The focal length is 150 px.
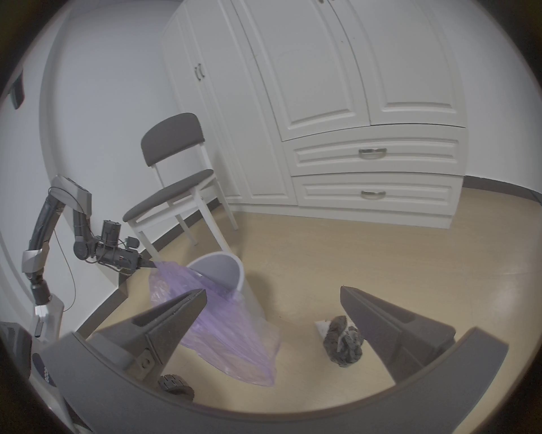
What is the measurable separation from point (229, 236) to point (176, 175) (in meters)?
0.790

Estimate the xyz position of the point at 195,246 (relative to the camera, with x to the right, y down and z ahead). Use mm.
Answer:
(-533, 206, 955)

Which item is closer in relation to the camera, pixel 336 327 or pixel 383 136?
pixel 336 327

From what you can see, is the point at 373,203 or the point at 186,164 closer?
the point at 373,203

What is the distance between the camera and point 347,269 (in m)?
0.488

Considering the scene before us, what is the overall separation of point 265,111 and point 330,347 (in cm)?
86.4

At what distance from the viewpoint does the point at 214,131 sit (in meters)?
0.851

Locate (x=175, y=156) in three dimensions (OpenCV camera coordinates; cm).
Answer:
(-86.0, -54.3, 110.7)

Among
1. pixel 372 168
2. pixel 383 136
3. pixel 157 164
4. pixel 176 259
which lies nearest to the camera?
pixel 383 136

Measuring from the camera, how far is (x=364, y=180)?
55.3 cm

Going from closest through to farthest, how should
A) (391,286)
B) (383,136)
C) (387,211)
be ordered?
(391,286)
(383,136)
(387,211)

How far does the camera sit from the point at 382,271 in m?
0.424

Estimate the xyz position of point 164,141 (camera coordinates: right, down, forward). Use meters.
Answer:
(-0.589, -0.420, 0.644)

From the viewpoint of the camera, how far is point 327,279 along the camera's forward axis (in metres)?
0.485

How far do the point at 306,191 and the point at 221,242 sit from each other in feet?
1.618

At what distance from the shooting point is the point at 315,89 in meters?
0.447

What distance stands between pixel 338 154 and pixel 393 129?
0.238 meters

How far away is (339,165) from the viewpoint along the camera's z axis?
57.7cm

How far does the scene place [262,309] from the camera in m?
0.439

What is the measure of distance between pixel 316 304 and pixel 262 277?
245mm

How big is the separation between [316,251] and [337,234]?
0.139 m

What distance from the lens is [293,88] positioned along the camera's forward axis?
48.3 centimetres

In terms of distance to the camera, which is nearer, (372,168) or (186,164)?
(372,168)
